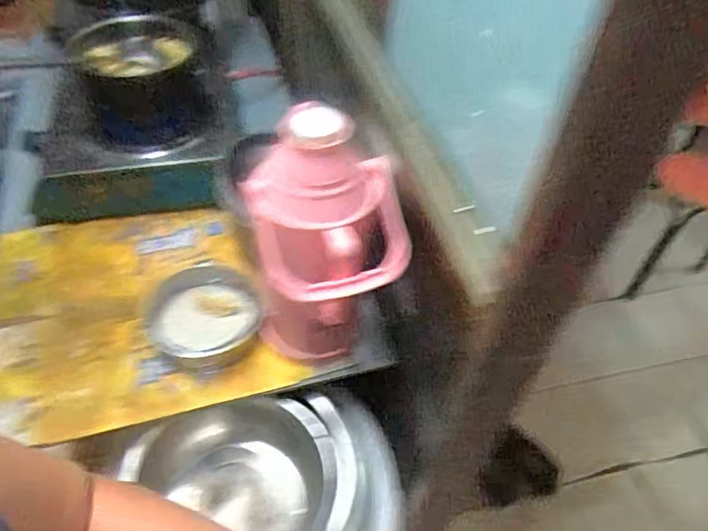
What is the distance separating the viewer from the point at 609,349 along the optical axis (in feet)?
5.921

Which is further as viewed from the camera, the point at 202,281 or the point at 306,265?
the point at 202,281

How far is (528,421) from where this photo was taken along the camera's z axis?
1678 mm

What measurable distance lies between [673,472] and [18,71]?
200.6 centimetres

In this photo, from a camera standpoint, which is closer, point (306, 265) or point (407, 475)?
point (306, 265)

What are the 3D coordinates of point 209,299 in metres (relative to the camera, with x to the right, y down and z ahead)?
(-0.224, 0.052, 0.854)

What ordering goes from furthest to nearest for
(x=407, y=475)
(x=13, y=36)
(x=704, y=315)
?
(x=704, y=315)
(x=13, y=36)
(x=407, y=475)

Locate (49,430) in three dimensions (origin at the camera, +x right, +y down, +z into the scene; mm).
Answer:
(-400, 216, 721)

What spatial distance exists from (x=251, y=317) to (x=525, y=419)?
3.792ft

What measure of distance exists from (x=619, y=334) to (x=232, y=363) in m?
1.507

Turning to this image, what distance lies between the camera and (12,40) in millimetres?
1511

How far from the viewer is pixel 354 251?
61.3cm

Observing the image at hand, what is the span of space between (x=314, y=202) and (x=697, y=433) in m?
1.605

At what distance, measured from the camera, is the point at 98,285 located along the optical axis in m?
0.877

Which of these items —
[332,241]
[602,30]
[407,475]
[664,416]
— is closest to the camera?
[332,241]

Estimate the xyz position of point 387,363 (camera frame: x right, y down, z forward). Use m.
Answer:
(0.050, 0.147, 0.824)

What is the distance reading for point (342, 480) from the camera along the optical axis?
2.510ft

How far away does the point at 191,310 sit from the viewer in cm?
84.7

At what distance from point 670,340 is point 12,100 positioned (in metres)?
2.035

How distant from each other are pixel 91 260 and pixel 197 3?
64.6 centimetres

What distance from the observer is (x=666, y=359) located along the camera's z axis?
180.7 centimetres

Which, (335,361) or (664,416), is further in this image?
(664,416)

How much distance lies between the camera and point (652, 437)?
1.642 m
